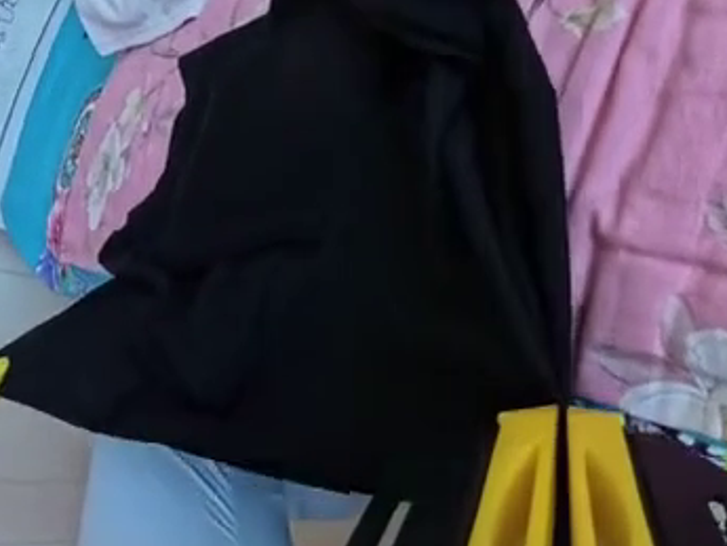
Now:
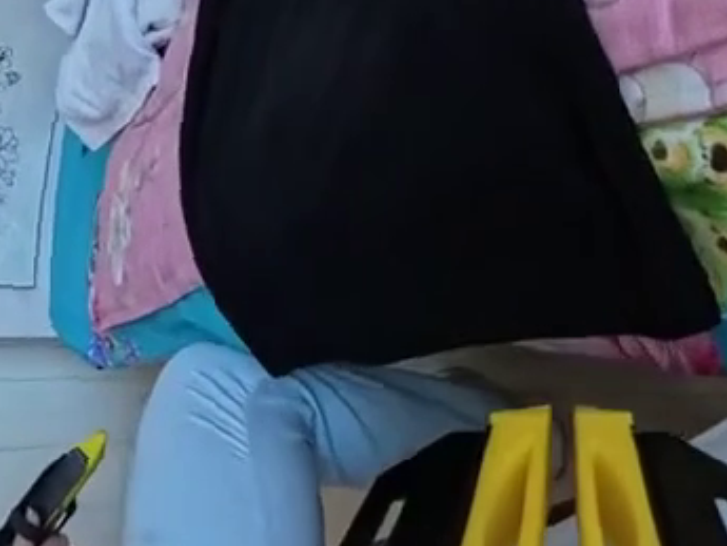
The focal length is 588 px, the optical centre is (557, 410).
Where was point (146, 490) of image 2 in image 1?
[106, 537]
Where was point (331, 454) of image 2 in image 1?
[306, 507]
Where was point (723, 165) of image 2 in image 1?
out of view
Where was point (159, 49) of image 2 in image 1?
out of view
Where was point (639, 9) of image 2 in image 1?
out of view
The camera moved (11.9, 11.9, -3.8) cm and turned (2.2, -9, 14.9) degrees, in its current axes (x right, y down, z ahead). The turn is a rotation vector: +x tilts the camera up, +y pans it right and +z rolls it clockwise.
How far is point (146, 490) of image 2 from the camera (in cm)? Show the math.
In image 1: (106, 537)
Lens distortion: too large to triangulate
Estimated depth ≈ 44.7 cm
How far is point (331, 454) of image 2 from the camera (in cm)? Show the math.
In image 1: (306, 507)
Lens distortion: too large to triangulate
Estimated depth ≈ 60.8 cm
